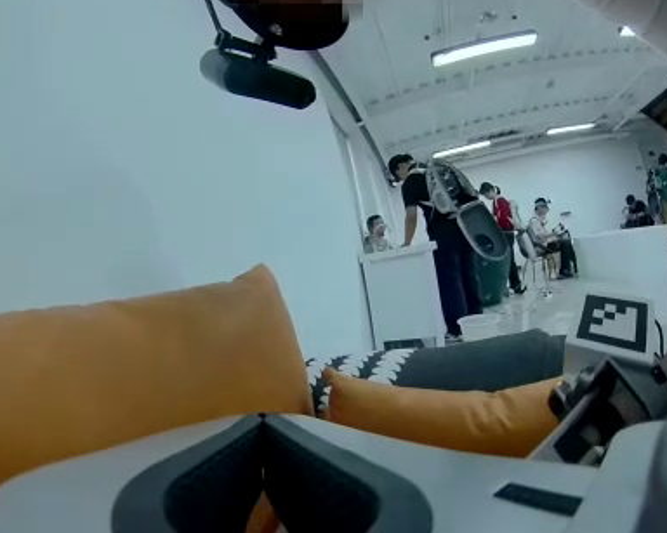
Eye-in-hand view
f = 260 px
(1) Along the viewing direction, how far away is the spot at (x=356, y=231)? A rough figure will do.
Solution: 2.1 m, roughly.
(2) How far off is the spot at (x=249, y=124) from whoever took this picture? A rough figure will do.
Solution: It's 0.9 m away.
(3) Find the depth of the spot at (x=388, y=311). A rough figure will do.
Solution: Close to 1.9 m.
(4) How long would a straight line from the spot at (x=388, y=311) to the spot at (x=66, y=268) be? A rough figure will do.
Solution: Around 1.9 m, point to point.
